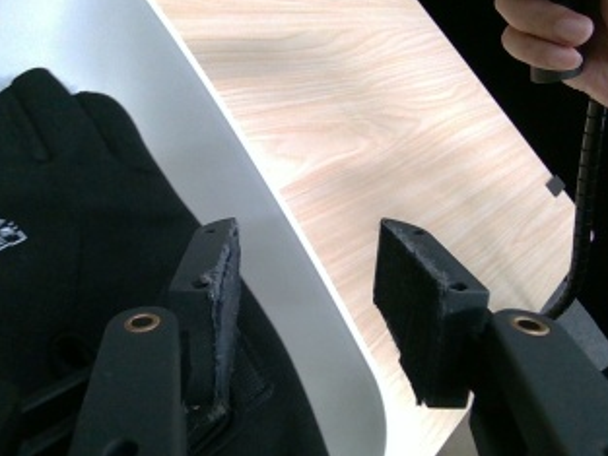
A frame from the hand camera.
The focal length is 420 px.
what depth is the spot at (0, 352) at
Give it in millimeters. 113 mm
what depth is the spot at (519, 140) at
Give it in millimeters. 607 mm
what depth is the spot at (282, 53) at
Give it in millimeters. 410 mm
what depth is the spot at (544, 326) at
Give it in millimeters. 70 mm
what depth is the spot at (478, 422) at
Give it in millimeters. 73 mm
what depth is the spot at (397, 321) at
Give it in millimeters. 91 mm
